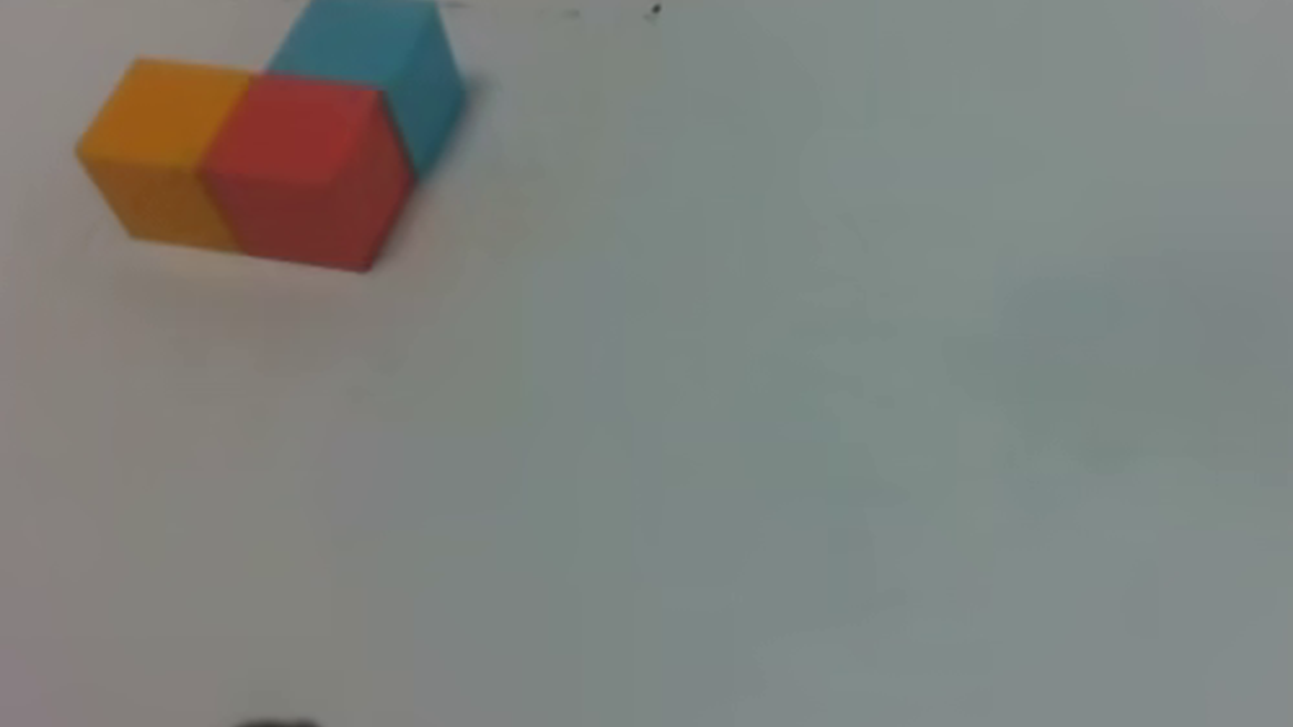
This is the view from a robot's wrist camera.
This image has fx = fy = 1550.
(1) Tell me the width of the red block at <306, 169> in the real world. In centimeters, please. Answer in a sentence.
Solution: The estimated width of the red block at <306, 169> is 5.8 cm.
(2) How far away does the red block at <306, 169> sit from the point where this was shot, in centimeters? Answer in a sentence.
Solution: The red block at <306, 169> sits 44.7 cm from the camera.
